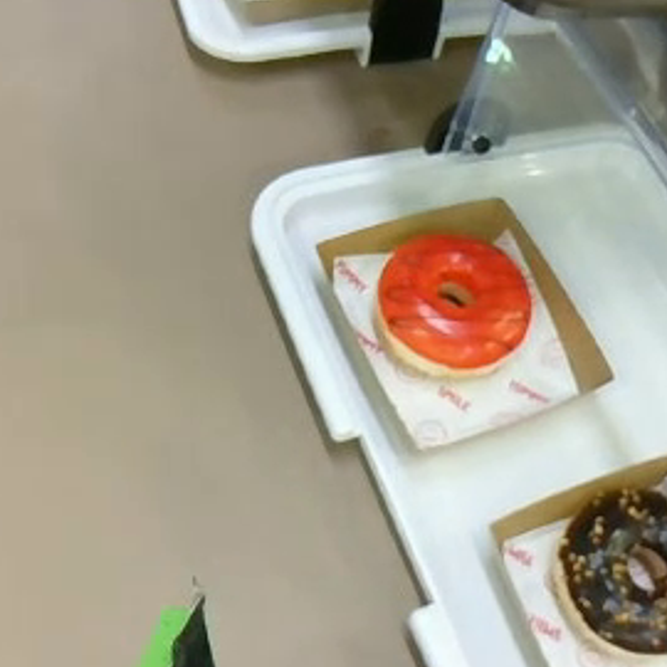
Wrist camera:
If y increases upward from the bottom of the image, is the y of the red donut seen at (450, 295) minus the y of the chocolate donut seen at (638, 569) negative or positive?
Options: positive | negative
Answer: positive
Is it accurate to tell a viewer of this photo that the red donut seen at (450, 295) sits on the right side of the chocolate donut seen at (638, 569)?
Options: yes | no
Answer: no
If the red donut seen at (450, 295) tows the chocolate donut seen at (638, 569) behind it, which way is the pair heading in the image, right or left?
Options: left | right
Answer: left
